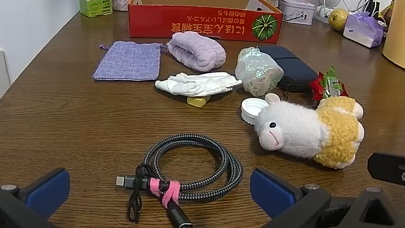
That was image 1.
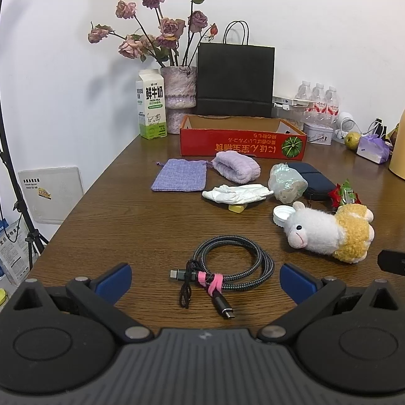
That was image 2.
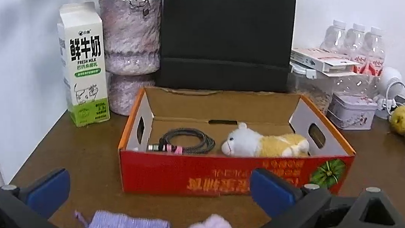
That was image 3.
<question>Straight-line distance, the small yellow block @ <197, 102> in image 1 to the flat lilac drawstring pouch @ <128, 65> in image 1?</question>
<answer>Approximately 147mm</answer>
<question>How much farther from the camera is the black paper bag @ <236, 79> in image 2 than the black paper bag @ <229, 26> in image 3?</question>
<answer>171mm</answer>
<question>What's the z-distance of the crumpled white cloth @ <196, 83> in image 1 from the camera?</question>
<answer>Approximately 346mm</answer>
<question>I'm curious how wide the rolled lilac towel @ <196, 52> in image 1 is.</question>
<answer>Approximately 55mm</answer>
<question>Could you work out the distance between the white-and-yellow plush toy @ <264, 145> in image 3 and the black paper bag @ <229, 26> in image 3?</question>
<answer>Approximately 233mm</answer>
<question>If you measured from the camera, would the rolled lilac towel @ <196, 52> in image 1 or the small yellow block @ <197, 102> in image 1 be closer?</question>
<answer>The small yellow block</answer>
